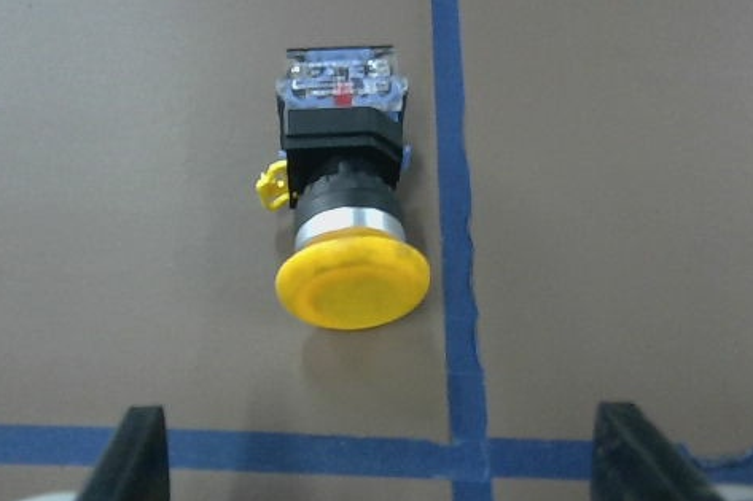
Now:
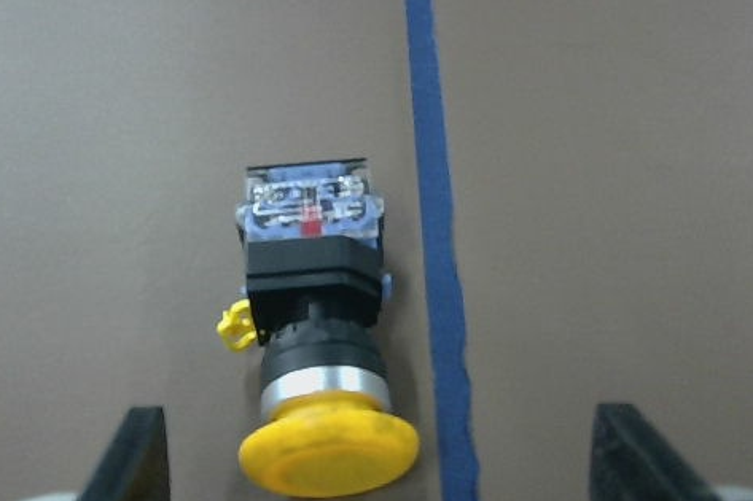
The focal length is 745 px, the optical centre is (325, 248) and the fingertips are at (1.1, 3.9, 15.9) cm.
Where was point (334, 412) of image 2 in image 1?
[362, 237]
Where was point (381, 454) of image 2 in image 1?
[399, 280]
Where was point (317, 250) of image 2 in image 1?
[348, 117]
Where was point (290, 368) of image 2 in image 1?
[323, 208]
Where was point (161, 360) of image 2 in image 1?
[202, 219]
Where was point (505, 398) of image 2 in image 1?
[503, 260]
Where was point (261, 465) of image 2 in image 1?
[296, 287]
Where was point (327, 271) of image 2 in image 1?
[356, 134]
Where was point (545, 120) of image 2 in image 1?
[552, 32]
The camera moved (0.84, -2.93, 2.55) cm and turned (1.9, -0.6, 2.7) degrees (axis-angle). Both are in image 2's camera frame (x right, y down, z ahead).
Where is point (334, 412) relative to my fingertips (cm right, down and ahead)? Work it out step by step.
In image 1: (362, 237)
Lens distortion: small
With the camera's turn undone = (362, 237) rotated by (-1.9, 0.6, -2.7) degrees = (370, 260)
Disparity in y = 260 - 412 = -152 px
Pixels from centre = 260 - 248 = 12 px
Depth = (focal length · move down - pixels from centre · move ahead) / disparity = (745 · (-2.93) - 12 · 2.55) / (-152) = (-2182.85 - 30.6) / (-152) = -2213.45 / (-152) = 14.6 cm
Right of the camera = (x - centre x) · depth / focal length = (334 - 325) · 14.6 / 745 = 0.2 cm
Down from the camera = (y - centre y) · depth / focal length = (412 - 248) · 14.6 / 745 = 3.2 cm
From the fingertips = (right, down, depth) - fingertips = (0.2, 3.2, 14.6) - (1.1, 3.9, 15.9) = (-0.9, -0.7, -1.3) cm
Between the fingers? yes
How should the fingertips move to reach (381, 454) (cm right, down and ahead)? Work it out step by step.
In image 1: (399, 280)
Lens distortion: small
With the camera's turn undone = (399, 280) rotated by (-1.9, 0.6, -2.7) degrees = (409, 301)
Disparity in y = 301 - 454 = -153 px
Pixels from centre = 301 - 248 = 53 px
Depth = (focal length · move down - pixels from centre · move ahead) / disparity = (745 · (-2.93) - 53 · 2.55) / (-153) = (-2182.85 - 135.15) / (-153) = -2318 / (-153) = 15.2 cm
Right of the camera = (x - centre x) · depth / focal length = (381 - 325) · 15.2 / 745 = 1.1 cm
Down from the camera = (y - centre y) · depth / focal length = (454 - 248) · 15.2 / 745 = 4.2 cm
From the fingertips = (right, down, depth) - fingertips = (1.1, 4.2, 15.2) - (1.1, 3.9, 15.9) = (0.0, 0.3, -0.7) cm
Between the fingers? yes
